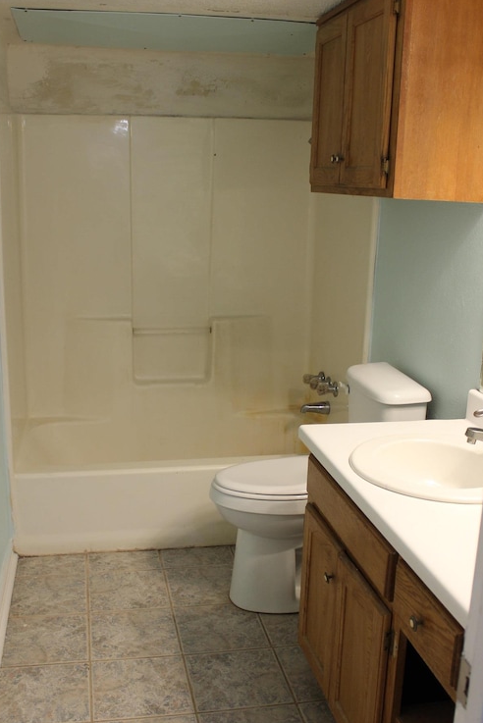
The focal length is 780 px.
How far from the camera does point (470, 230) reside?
234 cm

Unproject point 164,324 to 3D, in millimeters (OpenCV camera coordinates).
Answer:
(-384, -186, 3885)

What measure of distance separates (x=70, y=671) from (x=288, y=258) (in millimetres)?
2261

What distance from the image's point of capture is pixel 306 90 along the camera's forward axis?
148 inches

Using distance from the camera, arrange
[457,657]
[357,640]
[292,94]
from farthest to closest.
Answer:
[292,94], [357,640], [457,657]

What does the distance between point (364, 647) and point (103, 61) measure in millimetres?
2791

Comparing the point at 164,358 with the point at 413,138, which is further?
the point at 164,358

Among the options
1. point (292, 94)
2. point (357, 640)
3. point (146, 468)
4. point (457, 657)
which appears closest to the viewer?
point (457, 657)

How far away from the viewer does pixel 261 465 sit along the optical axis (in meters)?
2.91

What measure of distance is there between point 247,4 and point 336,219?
3.68 feet

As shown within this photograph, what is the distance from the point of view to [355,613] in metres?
1.89

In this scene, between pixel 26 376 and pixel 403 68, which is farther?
pixel 26 376

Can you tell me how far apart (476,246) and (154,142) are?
188 cm

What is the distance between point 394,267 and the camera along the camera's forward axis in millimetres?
2856

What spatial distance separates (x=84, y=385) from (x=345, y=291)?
1.37 meters

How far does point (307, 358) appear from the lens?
4.06 metres

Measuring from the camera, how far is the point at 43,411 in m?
3.84

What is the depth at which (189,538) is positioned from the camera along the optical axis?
324 cm

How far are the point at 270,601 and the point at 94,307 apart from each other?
67.7 inches

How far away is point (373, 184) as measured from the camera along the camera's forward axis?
230 cm

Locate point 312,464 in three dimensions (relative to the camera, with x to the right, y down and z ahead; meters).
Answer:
(0.20, 0.29, 2.21)

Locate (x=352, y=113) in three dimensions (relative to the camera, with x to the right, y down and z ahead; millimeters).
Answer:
(347, -775, 2458)
